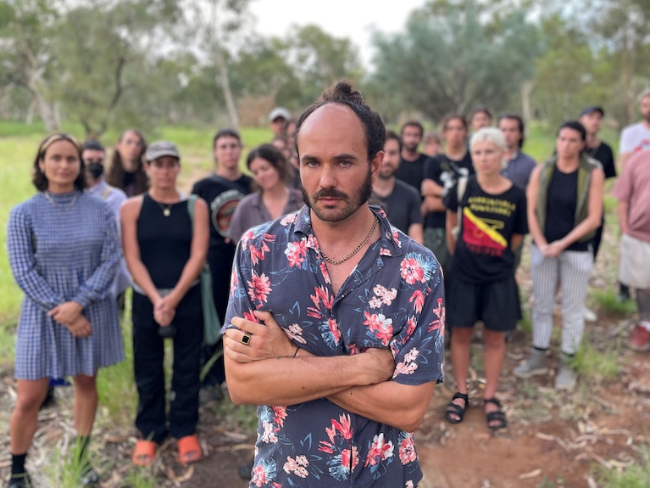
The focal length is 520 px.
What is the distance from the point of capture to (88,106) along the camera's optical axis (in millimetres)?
20540

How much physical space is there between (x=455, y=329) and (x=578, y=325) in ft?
3.70

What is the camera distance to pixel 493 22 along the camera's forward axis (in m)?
26.5

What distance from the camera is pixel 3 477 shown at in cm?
321

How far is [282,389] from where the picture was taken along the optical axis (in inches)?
60.4

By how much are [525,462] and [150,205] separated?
9.68 ft

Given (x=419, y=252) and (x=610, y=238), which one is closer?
(x=419, y=252)

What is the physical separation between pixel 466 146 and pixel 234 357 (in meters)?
4.21

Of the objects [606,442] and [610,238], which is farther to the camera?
[610,238]

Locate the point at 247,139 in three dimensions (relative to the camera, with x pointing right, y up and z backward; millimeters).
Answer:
(-3437, 4600, -22844)

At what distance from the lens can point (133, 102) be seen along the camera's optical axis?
21.9 meters

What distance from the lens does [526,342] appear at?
497cm

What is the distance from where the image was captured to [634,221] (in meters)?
4.65

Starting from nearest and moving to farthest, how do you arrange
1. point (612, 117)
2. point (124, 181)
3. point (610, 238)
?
point (124, 181) < point (610, 238) < point (612, 117)

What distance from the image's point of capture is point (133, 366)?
3596mm

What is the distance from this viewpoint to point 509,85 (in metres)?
23.3

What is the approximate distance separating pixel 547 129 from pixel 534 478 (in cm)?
1907

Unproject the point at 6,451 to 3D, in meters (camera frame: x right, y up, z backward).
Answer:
(-2.10, -1.37, -3.45)

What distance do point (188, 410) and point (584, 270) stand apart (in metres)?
3.18

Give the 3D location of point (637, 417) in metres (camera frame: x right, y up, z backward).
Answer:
(2.31, -1.28, -3.78)

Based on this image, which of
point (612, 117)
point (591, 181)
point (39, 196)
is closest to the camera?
point (39, 196)

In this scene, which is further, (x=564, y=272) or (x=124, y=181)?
(x=124, y=181)

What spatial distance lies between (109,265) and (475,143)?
252cm
